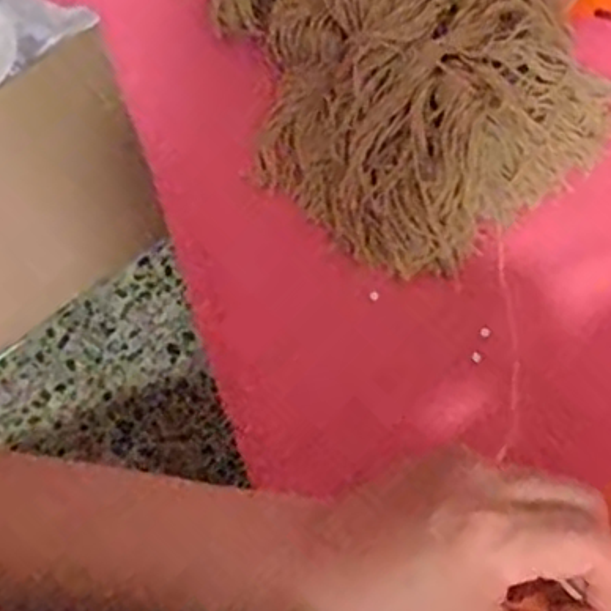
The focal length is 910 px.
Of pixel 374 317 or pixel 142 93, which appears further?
pixel 142 93

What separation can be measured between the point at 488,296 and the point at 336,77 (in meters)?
0.161

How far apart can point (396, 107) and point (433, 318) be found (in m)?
0.129

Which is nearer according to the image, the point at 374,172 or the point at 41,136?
the point at 374,172

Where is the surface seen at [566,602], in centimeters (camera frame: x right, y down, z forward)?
(9.4, 10.7, 32.7)

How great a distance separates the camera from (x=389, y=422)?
0.565m

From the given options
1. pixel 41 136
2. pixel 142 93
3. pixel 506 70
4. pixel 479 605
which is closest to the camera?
pixel 479 605

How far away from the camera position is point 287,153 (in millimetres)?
576

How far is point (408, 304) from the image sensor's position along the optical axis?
21.90 inches

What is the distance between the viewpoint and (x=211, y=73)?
1.978ft

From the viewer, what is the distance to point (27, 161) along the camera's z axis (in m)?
0.934

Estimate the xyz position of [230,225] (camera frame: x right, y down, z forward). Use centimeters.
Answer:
(-4.8, -5.2, 59.7)

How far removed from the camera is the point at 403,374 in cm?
56.1

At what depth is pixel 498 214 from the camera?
54.4 centimetres

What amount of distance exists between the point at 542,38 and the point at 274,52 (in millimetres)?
168

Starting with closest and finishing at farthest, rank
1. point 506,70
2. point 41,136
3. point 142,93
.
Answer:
point 506,70
point 142,93
point 41,136

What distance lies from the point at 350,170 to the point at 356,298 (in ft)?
0.259

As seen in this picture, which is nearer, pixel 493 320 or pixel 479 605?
pixel 479 605

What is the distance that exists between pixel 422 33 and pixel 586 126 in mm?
120

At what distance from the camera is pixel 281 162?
1.892ft

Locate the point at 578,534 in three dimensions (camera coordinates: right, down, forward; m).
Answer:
(0.091, 0.076, 0.300)

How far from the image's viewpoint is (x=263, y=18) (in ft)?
1.916

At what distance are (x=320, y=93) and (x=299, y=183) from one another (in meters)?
0.057
